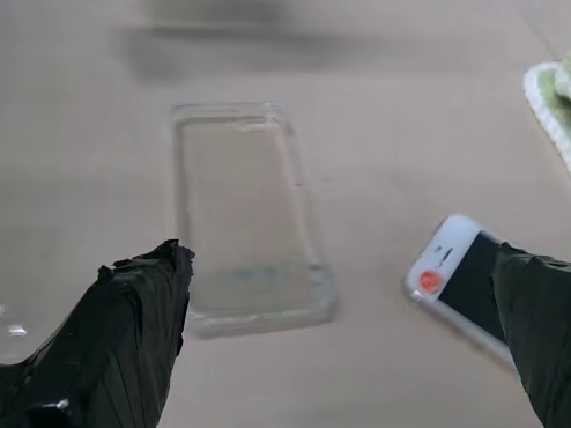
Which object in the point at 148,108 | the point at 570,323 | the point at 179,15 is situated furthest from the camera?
the point at 179,15

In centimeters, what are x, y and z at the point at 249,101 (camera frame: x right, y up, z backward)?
(-1.9, 6.0, -24.6)

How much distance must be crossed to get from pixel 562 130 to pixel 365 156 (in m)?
0.12

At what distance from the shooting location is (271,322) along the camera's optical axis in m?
0.17

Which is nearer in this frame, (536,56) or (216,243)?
(216,243)

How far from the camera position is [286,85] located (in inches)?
10.16

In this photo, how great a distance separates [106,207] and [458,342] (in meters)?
0.15

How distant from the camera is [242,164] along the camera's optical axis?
0.22 meters

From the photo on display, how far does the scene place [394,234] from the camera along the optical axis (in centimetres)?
20.3

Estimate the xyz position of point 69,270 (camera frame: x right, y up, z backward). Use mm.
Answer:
(-81, -21, -172)

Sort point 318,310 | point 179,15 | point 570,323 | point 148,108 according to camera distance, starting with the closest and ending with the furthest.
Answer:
point 570,323
point 318,310
point 148,108
point 179,15

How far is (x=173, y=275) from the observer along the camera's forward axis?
0.297 feet

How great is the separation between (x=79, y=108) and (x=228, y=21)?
11.4 centimetres

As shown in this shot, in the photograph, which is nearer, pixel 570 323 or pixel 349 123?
pixel 570 323

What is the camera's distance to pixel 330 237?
197mm

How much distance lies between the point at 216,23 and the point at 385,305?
205 mm

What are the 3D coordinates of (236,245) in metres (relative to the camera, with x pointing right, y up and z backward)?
(-0.020, -0.013, -0.189)

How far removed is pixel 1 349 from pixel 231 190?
0.11 m

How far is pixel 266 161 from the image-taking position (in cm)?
22.2

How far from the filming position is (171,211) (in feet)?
0.64

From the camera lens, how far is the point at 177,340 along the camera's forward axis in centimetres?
9.5

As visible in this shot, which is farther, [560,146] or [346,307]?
[560,146]

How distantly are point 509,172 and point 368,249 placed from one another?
0.10 meters
